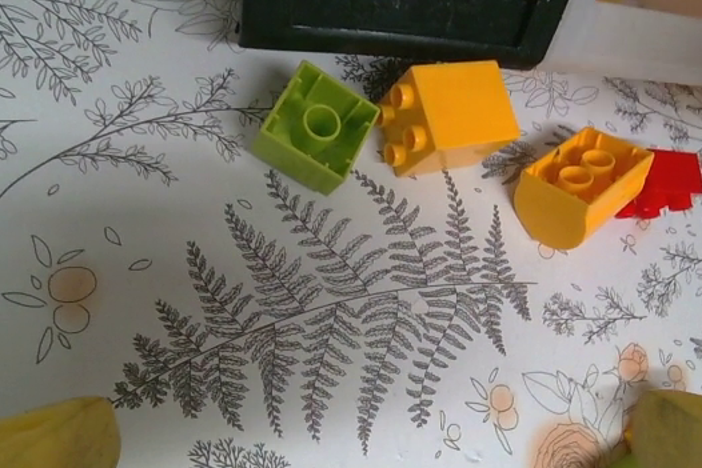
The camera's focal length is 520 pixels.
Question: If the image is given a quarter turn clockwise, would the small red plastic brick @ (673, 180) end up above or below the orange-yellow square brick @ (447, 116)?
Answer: Below

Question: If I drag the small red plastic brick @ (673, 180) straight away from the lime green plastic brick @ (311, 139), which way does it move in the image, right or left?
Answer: Right

